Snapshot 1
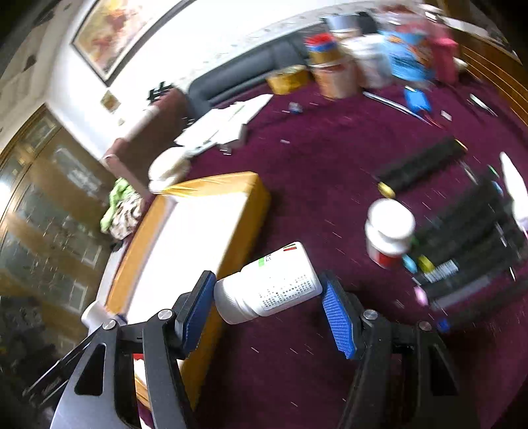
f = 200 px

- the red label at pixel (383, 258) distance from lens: 5 inches
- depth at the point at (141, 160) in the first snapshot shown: 47 inches
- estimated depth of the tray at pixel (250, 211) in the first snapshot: 9 inches
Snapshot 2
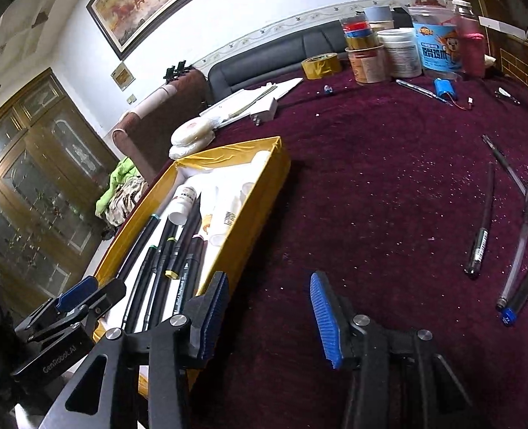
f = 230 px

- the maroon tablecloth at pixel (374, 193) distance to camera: 8 inches
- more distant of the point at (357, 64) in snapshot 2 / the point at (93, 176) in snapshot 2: The point at (93, 176) in snapshot 2
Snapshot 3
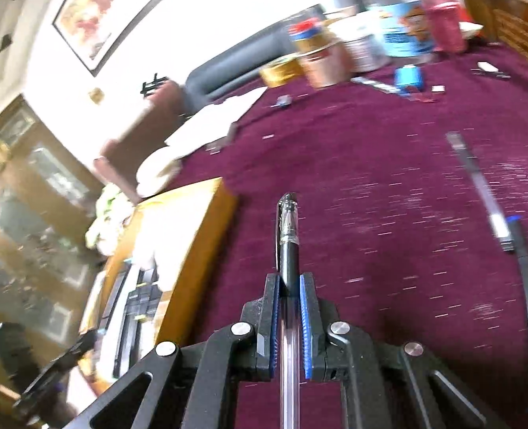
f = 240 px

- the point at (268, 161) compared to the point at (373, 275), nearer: The point at (373, 275)
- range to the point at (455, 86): 9 inches
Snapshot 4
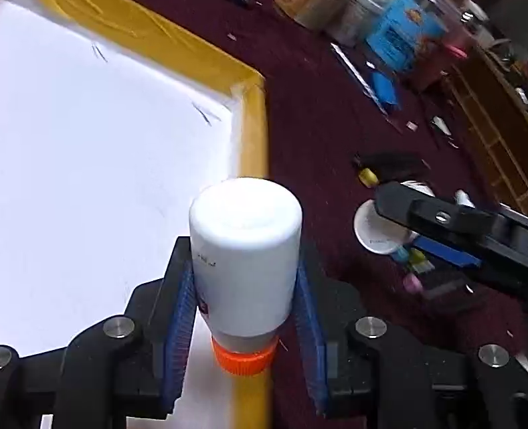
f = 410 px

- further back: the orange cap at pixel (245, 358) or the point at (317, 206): The point at (317, 206)
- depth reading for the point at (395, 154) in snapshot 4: 17 inches
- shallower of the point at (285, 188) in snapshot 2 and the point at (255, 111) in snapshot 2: The point at (285, 188) in snapshot 2
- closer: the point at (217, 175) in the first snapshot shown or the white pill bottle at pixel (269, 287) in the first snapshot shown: The white pill bottle at pixel (269, 287) in the first snapshot shown
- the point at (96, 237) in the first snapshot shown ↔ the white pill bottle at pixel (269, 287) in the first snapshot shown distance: 128 inches
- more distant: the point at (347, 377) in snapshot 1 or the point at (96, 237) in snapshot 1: The point at (96, 237) in snapshot 1
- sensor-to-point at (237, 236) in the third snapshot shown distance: 11 inches
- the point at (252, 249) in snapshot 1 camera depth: 9 inches
